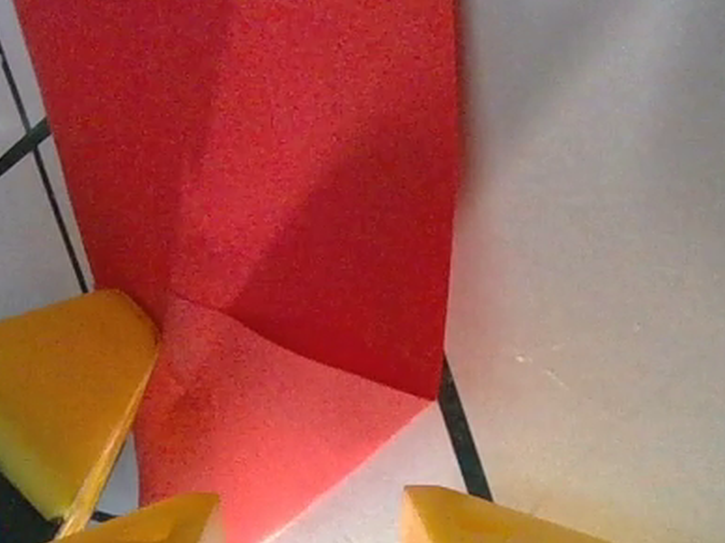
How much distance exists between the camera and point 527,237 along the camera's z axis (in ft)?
0.272

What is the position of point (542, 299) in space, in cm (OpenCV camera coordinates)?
(2.0, 0.3, 8.4)

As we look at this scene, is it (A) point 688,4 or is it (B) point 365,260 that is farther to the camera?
(B) point 365,260

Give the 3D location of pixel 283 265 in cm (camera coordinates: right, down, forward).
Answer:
(-1.2, -0.1, 11.1)

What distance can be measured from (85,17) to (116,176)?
0.096 feet

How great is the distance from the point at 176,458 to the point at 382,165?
0.292 ft

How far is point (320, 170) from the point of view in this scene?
100mm

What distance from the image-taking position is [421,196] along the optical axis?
9.1 cm

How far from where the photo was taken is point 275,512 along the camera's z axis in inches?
5.27

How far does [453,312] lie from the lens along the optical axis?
94 mm

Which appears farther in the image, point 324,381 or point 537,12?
point 324,381

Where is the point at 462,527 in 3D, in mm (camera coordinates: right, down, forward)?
(10, 27, 79)

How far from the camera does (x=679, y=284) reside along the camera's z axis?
0.241 ft

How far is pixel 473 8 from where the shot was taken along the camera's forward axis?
0.258 feet

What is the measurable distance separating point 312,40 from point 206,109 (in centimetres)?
2.7

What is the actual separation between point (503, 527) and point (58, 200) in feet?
0.416

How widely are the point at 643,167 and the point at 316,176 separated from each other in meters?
0.044

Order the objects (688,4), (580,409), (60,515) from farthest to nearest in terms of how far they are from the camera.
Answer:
(60,515) > (580,409) > (688,4)

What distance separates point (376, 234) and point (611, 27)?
39 millimetres

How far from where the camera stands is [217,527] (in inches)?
3.43

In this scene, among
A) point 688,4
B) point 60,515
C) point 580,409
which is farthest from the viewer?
point 60,515

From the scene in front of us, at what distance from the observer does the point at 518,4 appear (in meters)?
0.075

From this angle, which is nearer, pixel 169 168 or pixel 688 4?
pixel 688 4
